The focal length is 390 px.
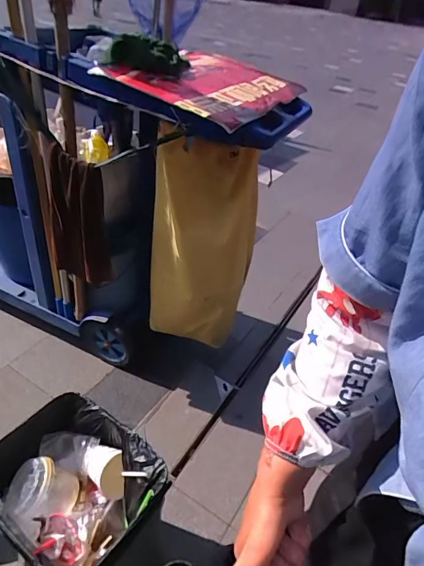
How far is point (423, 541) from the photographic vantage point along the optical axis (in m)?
0.364

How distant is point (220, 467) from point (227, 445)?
7.3 centimetres

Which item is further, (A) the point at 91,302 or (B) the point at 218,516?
(A) the point at 91,302

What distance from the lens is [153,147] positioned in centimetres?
89.1

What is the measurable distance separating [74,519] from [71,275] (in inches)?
31.58

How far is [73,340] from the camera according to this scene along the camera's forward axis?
1.483 metres

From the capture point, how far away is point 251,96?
904 mm

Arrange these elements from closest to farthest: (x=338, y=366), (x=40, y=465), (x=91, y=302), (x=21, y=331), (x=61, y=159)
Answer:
(x=338, y=366), (x=40, y=465), (x=61, y=159), (x=91, y=302), (x=21, y=331)

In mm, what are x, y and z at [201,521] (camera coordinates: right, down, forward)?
(-27, 639, 1044)

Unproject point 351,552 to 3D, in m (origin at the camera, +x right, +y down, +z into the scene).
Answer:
(0.193, 0.372, 0.539)

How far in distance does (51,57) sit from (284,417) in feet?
3.381

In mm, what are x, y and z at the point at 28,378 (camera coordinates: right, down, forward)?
(-646, 336, 1371)

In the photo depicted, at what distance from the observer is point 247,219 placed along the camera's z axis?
1100mm

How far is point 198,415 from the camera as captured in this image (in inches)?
51.73

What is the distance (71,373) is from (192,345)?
45.7 cm

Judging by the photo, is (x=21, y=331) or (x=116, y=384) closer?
(x=116, y=384)

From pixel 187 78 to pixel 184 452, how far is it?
1.054m

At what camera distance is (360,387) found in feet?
1.279

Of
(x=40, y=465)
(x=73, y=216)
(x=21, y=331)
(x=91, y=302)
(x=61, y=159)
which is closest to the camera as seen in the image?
(x=40, y=465)

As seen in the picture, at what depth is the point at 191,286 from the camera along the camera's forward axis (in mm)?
1149

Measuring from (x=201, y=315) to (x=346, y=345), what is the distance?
800 mm

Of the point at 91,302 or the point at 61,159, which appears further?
the point at 91,302

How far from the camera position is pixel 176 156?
0.821 metres
